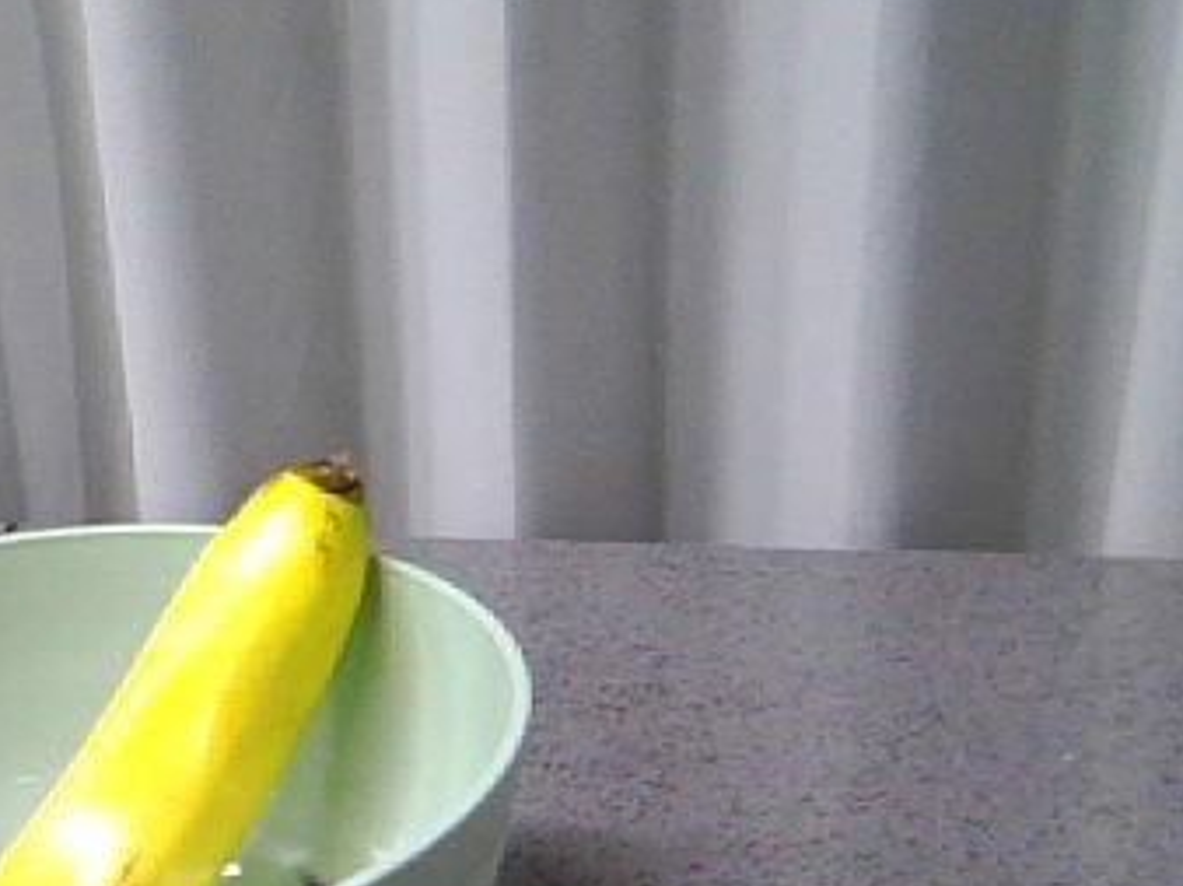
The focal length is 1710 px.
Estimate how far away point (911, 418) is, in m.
0.649
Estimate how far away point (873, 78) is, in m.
0.606
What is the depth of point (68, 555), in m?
0.426
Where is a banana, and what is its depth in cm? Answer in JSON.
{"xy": [117, 859], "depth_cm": 34.7}
